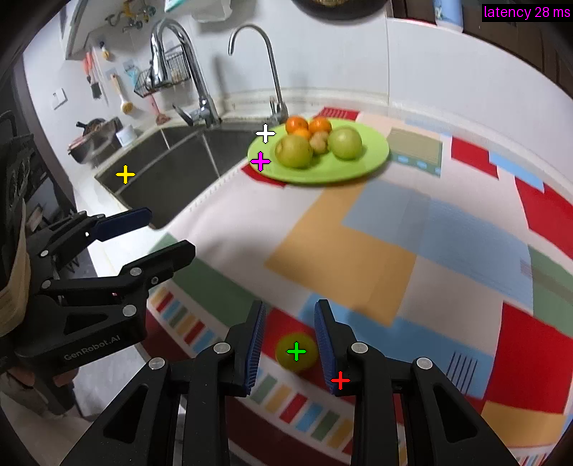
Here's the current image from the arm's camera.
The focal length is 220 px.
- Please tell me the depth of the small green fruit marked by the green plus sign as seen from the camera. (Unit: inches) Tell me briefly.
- Roughly 5.2 inches from the viewpoint.
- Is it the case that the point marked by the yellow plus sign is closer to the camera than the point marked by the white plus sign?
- No.
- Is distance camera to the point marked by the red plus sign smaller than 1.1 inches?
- No.
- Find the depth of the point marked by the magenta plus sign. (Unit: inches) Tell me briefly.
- The depth is 12.0 inches.
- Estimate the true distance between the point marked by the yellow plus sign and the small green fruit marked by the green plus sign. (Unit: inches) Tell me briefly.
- Roughly 27.9 inches in a straight line.
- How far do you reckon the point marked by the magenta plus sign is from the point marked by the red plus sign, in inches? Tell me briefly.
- I'd say 11.8 inches.
